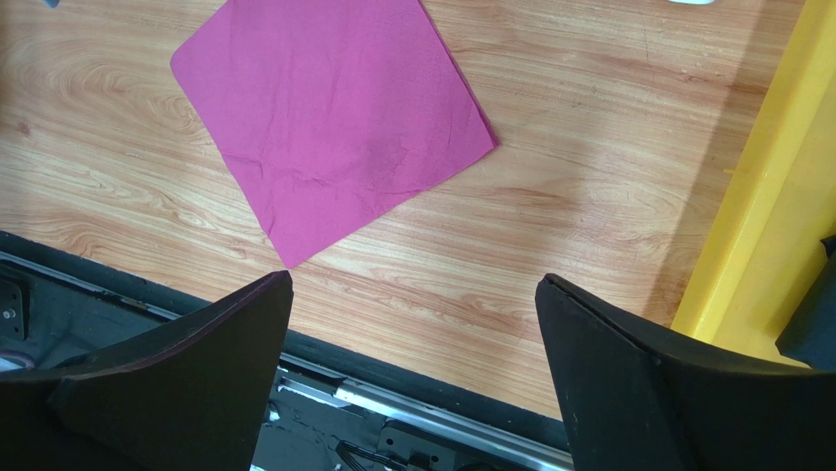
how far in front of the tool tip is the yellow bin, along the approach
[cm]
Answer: about 6.6 centimeters
